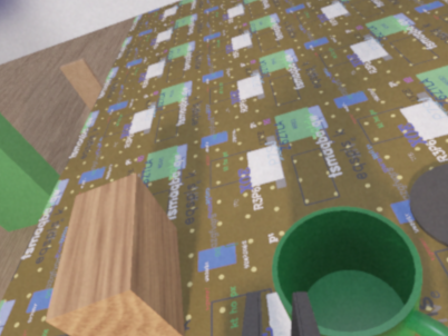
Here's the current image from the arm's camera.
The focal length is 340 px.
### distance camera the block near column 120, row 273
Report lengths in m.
0.213m

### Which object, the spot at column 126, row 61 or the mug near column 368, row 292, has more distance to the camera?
the spot at column 126, row 61

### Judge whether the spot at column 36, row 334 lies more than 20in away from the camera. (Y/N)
N

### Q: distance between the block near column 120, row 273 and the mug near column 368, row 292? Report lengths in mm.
166mm

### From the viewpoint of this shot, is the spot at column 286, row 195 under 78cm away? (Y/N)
Y

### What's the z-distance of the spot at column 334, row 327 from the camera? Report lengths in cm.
21.7cm

